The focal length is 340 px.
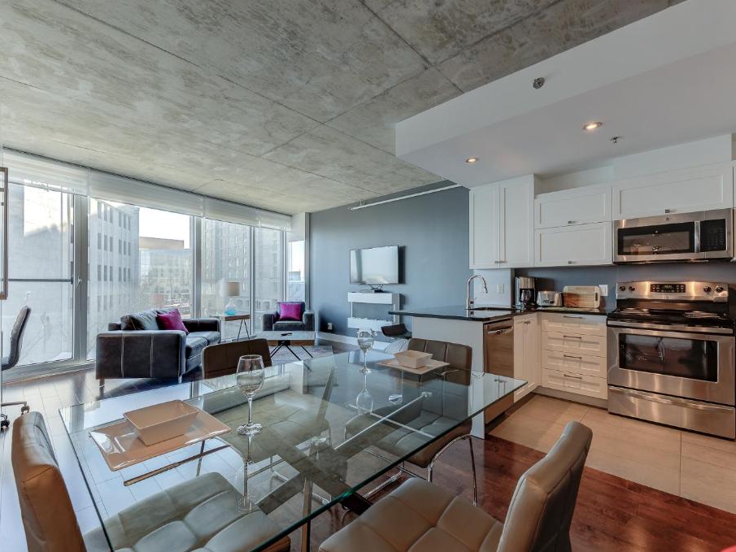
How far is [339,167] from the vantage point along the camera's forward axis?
4.52 metres

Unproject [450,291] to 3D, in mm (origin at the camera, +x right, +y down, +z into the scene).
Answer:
(1222, 229, 5133)

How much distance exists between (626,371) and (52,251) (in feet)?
21.7

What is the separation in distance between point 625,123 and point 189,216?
5840 millimetres

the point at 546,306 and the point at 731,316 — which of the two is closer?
the point at 731,316

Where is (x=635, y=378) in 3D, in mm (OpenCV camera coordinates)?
(2341, 900, 3102)

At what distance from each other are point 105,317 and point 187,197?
2.17m

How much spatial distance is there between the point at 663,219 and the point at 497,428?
241cm

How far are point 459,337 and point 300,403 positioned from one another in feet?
5.85

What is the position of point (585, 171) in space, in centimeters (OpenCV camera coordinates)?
(240, -115, 388)

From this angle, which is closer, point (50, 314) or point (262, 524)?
point (262, 524)

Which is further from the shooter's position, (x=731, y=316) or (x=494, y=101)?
(x=731, y=316)

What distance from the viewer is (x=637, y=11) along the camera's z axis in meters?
1.98

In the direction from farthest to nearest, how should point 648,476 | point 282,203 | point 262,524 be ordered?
point 282,203, point 648,476, point 262,524

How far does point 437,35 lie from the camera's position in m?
2.15

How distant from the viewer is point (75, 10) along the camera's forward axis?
191 centimetres

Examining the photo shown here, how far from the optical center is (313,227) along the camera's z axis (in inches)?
282

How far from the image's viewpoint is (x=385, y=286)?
19.6 feet

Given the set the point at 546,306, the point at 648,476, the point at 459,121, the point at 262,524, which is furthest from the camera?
the point at 546,306

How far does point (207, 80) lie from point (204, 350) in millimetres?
2062

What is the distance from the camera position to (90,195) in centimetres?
438

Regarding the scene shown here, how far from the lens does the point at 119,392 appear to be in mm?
3560

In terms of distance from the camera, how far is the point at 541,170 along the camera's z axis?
3.71 metres
